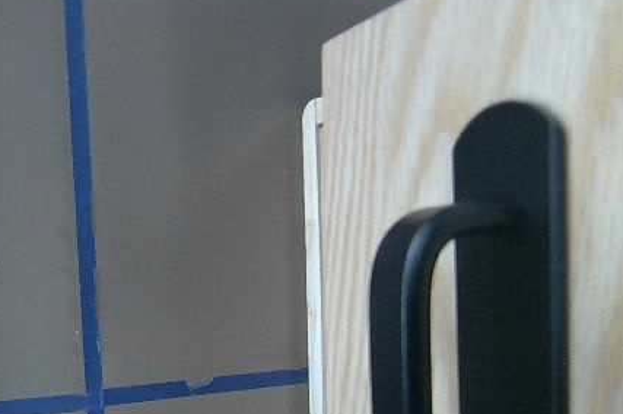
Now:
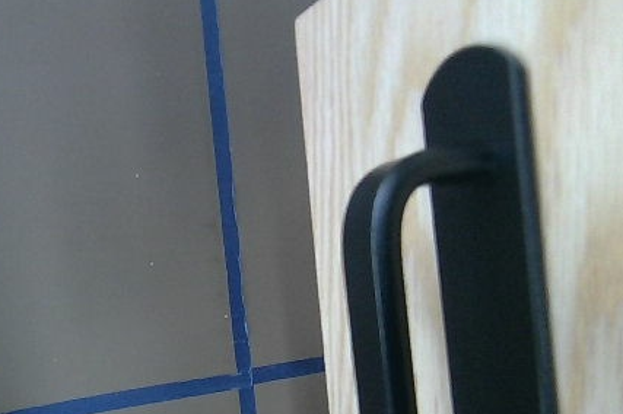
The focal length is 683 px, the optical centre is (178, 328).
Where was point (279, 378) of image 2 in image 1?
[132, 401]
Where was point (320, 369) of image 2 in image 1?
[180, 394]
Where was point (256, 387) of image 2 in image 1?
[106, 409]
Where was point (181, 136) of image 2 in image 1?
[36, 136]
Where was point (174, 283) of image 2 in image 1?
[19, 294]
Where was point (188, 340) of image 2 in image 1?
[33, 356]
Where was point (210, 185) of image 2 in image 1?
[66, 192]
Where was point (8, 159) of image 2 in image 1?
out of view
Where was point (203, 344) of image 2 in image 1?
[49, 361]
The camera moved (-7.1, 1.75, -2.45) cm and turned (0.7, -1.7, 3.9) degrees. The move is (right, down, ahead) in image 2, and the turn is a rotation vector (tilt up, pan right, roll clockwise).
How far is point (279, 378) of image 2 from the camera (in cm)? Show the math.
Same point in image 1: (132, 401)
Lens distortion: small
Without the rotation = (132, 401) rotated by (-0.7, 1.7, -3.9) degrees = (158, 412)
Parallax in x = 158 − 279 = -121 px
Pixels from centre = 158 − 178 = -20 px
Depth = (focal length × move right − pixels from centre × move ahead) ÷ parallax = (683 × (-7.1) − (-20) × (-2.45)) ÷ (-121) = (-4849.3 − 49) ÷ (-121) = -4898.3 ÷ (-121) = 40.5 cm
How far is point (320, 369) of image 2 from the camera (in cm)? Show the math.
Same point in image 1: (180, 394)
Lens distortion: small
Without the rotation = (180, 394) rotated by (-0.7, 1.7, -3.9) degrees = (205, 401)
Parallax in x = 205 − 320 = -115 px
Pixels from centre = 205 − 178 = 27 px
Depth = (focal length × move right − pixels from centre × move ahead) ÷ parallax = (683 × (-7.1) − 27 × (-2.45)) ÷ (-115) = (-4849.3 − (-66.15)) ÷ (-115) = -4783.15 ÷ (-115) = 41.6 cm
